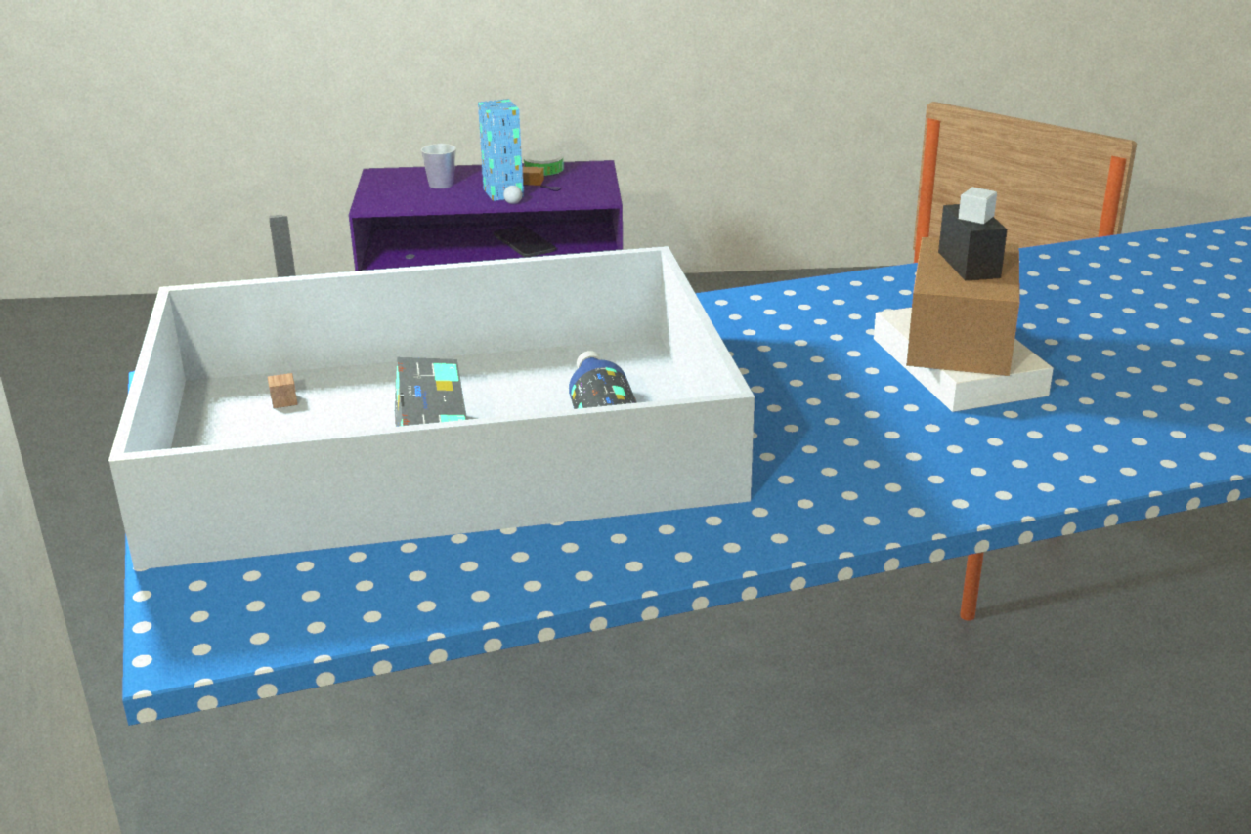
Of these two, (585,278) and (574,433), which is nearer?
(574,433)

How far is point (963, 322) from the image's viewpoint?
1502 millimetres

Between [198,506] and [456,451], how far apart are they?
24.3cm

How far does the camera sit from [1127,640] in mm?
2538

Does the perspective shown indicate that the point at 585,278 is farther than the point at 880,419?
Yes

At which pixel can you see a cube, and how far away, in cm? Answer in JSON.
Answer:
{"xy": [977, 205], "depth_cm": 150.7}

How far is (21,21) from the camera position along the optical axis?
3631 mm

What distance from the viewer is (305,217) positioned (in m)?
3.947

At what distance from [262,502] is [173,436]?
0.931ft

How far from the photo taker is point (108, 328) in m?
3.814

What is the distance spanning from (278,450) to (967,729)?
150.6 centimetres

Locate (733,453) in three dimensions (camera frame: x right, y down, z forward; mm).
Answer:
(107, 36, 1336)

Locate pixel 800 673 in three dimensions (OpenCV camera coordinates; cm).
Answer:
(32.0, 46.8, 246.6)

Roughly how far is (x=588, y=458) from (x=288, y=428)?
394mm

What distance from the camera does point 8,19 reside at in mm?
3625

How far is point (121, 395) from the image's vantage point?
11.347 feet

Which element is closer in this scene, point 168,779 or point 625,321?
point 625,321

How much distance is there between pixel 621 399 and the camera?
55.70 inches
